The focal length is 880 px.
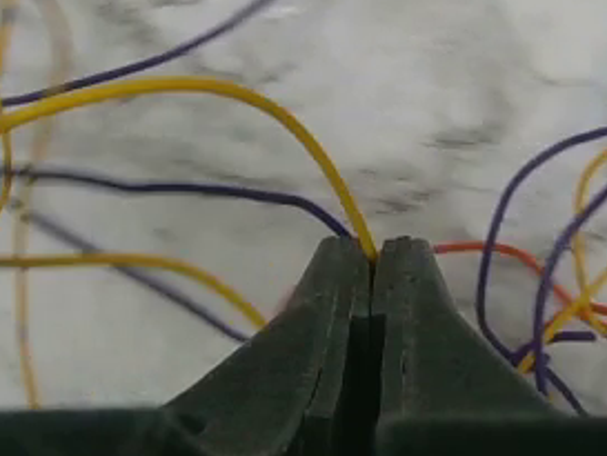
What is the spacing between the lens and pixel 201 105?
21.6 cm

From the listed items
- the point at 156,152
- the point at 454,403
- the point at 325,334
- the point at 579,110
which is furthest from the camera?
the point at 156,152

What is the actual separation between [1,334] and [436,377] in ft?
0.546

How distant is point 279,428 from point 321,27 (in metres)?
0.149

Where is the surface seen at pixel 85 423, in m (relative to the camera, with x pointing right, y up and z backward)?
(-0.008, -0.008, -0.036)

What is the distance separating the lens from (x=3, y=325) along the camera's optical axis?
9.00 inches

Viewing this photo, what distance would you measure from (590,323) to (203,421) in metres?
0.136

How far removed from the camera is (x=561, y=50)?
19.4 centimetres

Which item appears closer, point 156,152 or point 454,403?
point 454,403

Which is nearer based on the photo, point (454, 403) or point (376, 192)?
point (454, 403)

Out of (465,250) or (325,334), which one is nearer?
(325,334)

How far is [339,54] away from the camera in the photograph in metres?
0.208

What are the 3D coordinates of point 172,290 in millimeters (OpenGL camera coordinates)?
(-31, -14, -217)

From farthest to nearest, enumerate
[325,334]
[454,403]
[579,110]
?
[579,110] → [325,334] → [454,403]

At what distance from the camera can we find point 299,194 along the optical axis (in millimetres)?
210

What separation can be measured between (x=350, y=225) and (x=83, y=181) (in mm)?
68

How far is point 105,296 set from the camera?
222 mm

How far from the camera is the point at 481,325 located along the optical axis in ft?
0.650

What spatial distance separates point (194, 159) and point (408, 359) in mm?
133

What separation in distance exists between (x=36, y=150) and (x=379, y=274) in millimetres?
132

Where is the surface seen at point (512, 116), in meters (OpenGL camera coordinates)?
(0.048, 0.026, -0.197)

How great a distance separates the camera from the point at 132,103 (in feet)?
0.725

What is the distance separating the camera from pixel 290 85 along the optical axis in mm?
211
